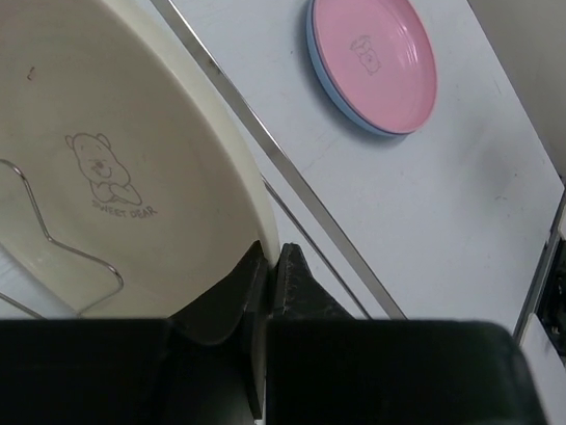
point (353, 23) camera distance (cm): 47.0
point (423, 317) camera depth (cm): 46.1
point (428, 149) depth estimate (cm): 52.6
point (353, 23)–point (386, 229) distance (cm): 24.3
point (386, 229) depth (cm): 45.1
